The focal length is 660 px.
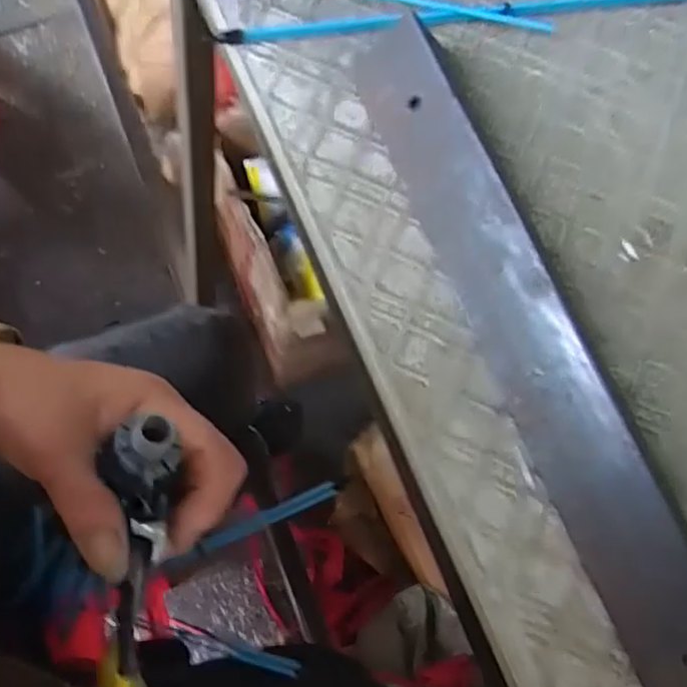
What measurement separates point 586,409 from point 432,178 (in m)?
0.123

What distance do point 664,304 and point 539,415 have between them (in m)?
0.088

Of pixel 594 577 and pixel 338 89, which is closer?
pixel 594 577

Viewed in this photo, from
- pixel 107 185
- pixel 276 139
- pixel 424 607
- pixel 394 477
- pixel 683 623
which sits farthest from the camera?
pixel 107 185

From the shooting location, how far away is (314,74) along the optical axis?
352 mm

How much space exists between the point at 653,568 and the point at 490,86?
237 millimetres

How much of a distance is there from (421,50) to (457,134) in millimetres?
40

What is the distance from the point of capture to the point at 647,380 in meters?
0.312

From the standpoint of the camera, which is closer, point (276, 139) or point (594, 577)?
point (594, 577)

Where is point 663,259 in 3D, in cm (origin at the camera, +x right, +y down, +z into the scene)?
(14.0, -3.0, 34.2)

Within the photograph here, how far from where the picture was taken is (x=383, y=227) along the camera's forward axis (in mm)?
323

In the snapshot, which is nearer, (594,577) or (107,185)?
(594,577)

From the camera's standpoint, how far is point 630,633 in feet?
0.848

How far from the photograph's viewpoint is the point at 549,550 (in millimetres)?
272

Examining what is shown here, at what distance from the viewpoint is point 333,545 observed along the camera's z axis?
0.976 meters

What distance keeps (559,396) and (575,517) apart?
0.049 meters

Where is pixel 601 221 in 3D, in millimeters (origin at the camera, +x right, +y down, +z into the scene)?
(112, -48, 343)

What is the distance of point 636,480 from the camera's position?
0.875ft

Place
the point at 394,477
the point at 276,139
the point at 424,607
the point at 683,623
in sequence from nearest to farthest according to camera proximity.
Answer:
the point at 683,623, the point at 276,139, the point at 424,607, the point at 394,477

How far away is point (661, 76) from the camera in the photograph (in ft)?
1.274

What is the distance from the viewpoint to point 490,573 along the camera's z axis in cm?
26.3

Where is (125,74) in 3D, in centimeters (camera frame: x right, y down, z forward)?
(-35.9, -40.9, 112.3)

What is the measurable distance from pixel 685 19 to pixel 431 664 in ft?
2.382
